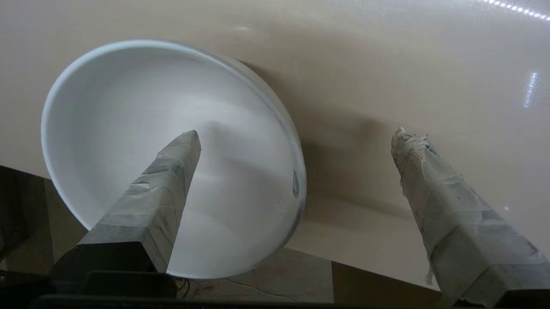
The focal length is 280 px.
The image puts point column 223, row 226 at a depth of 0.17 meters.
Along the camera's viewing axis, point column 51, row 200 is 1.43 meters out.
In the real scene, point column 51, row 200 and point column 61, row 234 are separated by 0.23 meters, point to point.
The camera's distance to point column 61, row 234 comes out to 1.54 meters.
